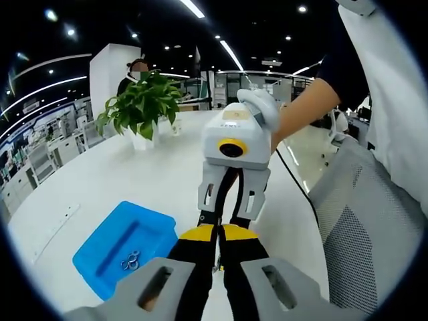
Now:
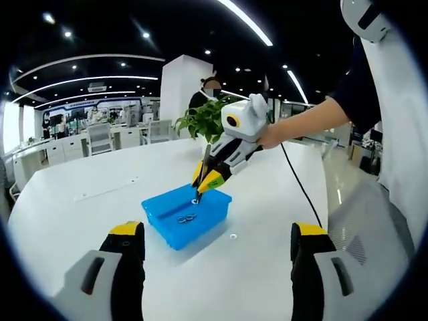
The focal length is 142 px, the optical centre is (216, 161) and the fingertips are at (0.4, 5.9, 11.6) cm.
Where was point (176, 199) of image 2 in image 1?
[113, 232]
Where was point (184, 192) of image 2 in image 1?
[120, 216]
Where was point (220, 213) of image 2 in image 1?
[167, 245]
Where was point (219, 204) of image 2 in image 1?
[161, 230]
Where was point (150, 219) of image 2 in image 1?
[87, 281]
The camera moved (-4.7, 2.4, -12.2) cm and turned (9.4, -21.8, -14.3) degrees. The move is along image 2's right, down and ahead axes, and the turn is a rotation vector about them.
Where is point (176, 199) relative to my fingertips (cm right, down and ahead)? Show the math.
Same point in image 1: (113, 232)
Lens distortion: too large to triangulate
Estimated depth ≈ 32.9 cm
Right of the camera ≈ -9.8 cm
Down from the camera ≈ 9.5 cm
From the fingertips = (right, down, depth) - fingertips = (-9.8, 9.5, 32.9) - (0.4, 5.9, 11.6) = (-10.2, 3.6, 21.3) cm
Between the fingers? no
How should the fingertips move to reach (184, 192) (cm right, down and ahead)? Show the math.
Same point in image 1: (120, 216)
Lens distortion: too large to triangulate
Estimated depth ≈ 34.4 cm
Right of the camera ≈ -8.2 cm
Down from the camera ≈ 7.8 cm
From the fingertips = (right, down, depth) - fingertips = (-8.2, 7.8, 34.4) - (0.4, 5.9, 11.6) = (-8.6, 1.9, 22.8) cm
Between the fingers? no
